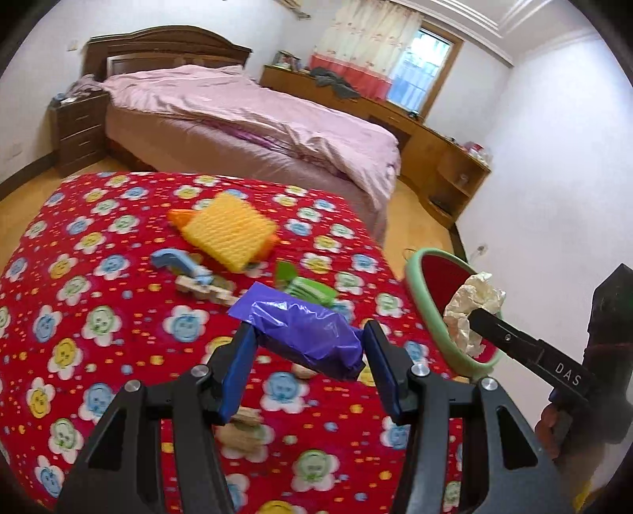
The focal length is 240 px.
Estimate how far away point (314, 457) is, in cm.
14.4
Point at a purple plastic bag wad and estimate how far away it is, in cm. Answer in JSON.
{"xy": [308, 334], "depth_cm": 11.1}
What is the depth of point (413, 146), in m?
2.58
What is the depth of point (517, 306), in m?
0.91
